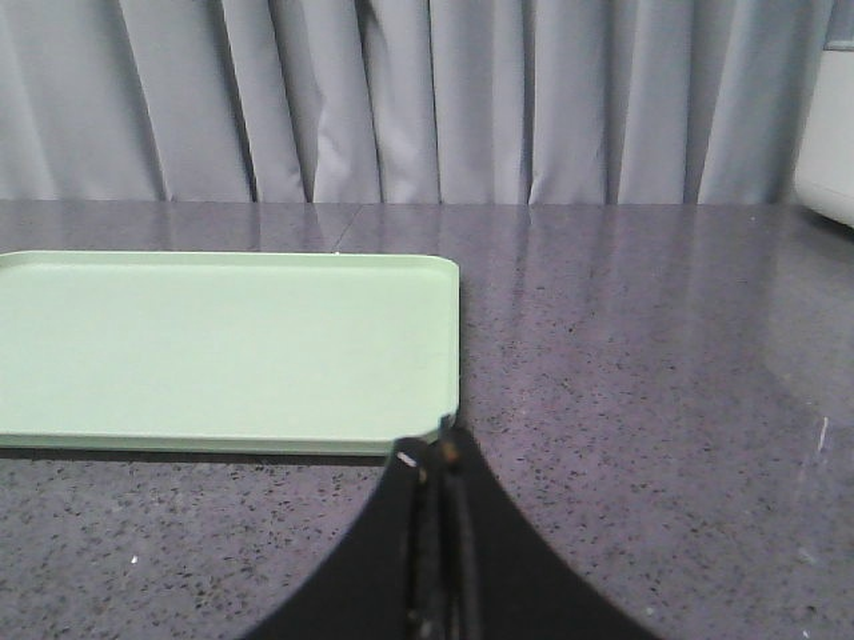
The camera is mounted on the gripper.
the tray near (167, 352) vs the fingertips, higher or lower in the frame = higher
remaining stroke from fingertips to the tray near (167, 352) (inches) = 9.9
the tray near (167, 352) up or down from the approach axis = down
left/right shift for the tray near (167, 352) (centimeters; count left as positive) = +15.4
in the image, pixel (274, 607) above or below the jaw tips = below
